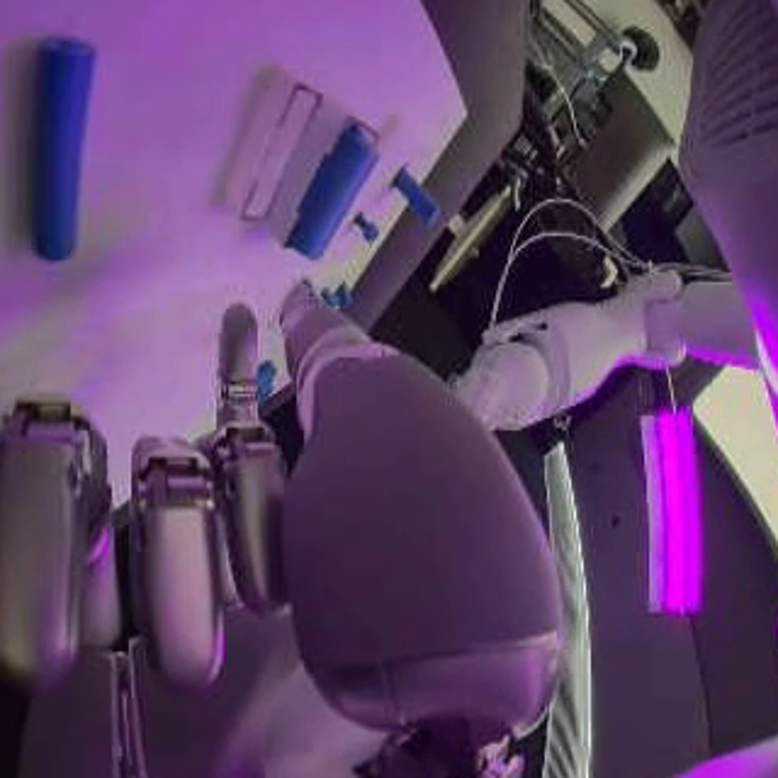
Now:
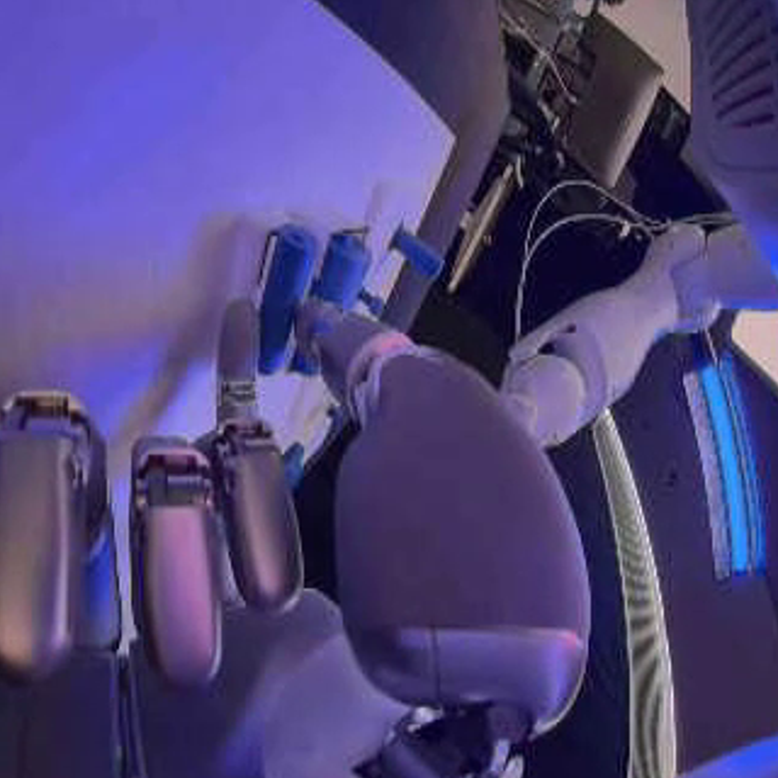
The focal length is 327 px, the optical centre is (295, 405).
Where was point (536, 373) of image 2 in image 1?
[504, 356]
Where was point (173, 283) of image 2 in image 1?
[214, 91]
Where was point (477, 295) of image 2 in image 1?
[455, 298]
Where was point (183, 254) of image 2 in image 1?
[230, 69]
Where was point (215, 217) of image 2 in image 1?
[262, 52]
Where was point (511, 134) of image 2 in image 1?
[517, 150]
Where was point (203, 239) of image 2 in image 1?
[248, 66]
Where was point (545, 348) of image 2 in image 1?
[517, 338]
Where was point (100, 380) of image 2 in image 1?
[127, 149]
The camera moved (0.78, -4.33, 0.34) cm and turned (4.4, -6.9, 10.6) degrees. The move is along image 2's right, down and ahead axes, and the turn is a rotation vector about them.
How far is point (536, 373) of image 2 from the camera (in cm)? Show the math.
In image 1: (504, 356)
Lens distortion: too large to triangulate
Depth by eye ≈ 30.5 cm
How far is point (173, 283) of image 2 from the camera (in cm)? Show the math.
In image 1: (214, 91)
Lens distortion: too large to triangulate
Depth by eye ≈ 9.9 cm
